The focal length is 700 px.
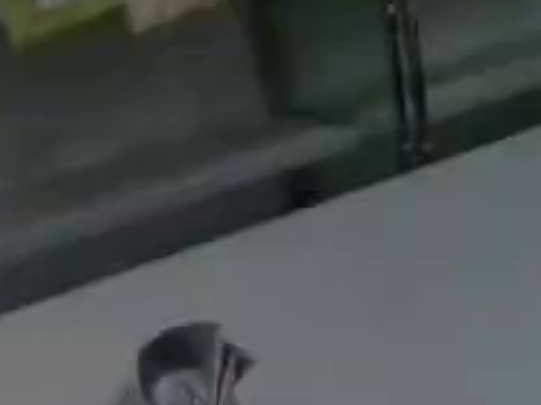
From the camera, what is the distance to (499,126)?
6.790ft

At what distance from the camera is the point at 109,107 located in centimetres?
154.1

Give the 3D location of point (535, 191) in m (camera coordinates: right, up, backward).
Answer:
(0.234, 0.007, -0.664)

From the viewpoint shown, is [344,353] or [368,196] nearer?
[344,353]

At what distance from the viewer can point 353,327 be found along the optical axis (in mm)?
466

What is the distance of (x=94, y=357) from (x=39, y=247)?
2.247 ft

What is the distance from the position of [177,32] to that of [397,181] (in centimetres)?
95.4

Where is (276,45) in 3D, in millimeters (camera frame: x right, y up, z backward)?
(7, 353, -1662)

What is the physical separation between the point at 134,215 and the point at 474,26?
47.82 inches

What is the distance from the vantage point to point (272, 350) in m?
0.451

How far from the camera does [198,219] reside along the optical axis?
1642 mm

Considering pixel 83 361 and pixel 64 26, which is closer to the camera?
pixel 83 361

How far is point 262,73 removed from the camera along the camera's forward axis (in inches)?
66.72

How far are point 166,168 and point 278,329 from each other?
920 mm

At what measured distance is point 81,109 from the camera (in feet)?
4.962

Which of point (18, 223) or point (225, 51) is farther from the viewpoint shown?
point (225, 51)

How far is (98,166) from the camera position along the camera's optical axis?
1493 millimetres
